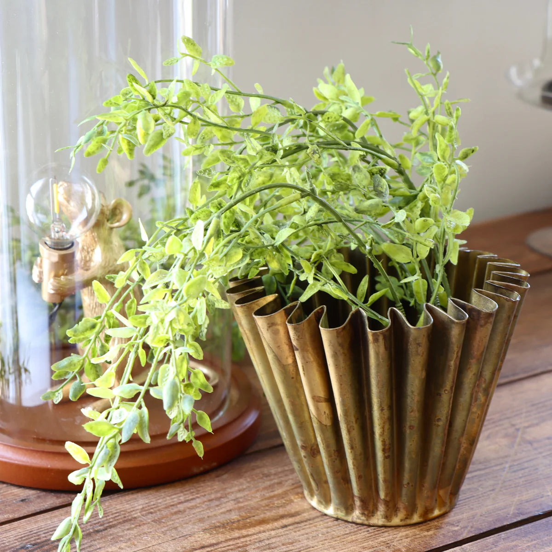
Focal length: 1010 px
The brass bulb socket has a depth from the camera of 70.6cm.
The scene depth at the small green leaf at (143, 424) is 55.5cm.
From the lens, the brass animal figurine is about 71.4cm away.
